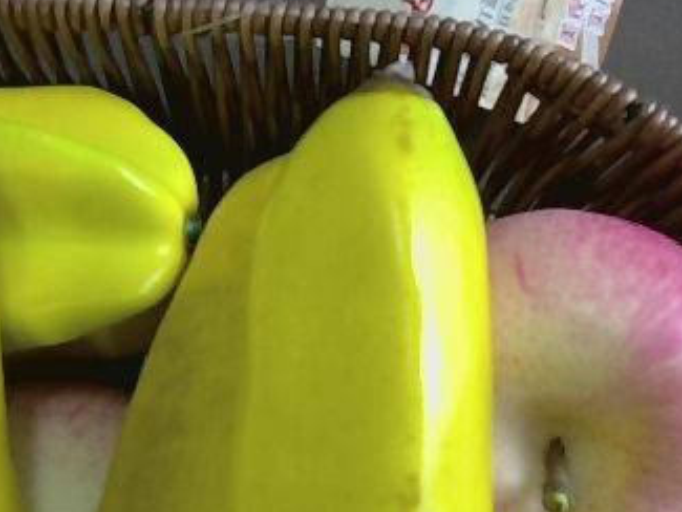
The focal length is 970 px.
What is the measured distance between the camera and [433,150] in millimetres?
154

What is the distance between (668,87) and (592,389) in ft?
0.355

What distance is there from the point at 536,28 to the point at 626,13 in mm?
27

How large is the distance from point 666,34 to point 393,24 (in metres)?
0.080

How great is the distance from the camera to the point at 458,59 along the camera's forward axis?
208 mm

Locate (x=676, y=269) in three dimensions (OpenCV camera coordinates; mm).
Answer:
(61, 2, 172)

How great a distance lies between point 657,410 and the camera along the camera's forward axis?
16.3 cm

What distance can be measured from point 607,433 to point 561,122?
0.076 meters

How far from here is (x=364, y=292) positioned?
14.4 cm

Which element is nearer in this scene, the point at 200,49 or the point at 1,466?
the point at 1,466

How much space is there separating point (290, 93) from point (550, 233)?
7.8 cm

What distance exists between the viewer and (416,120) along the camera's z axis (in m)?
0.156

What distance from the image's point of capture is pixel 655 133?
0.200 m

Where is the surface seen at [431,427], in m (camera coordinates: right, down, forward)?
(0.013, 0.025, 0.138)

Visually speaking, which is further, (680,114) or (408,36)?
(680,114)

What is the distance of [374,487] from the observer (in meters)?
0.136

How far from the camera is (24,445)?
19.3cm

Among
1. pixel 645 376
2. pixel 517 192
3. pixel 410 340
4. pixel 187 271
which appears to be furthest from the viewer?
pixel 517 192

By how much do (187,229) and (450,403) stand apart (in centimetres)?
8.6

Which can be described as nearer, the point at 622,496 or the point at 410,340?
the point at 410,340

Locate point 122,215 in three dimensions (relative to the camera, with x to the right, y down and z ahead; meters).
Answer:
(-0.043, -0.008, 0.197)

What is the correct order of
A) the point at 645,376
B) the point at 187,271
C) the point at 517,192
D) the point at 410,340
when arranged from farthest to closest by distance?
the point at 517,192 > the point at 187,271 > the point at 645,376 > the point at 410,340

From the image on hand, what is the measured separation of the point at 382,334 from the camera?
0.465 ft
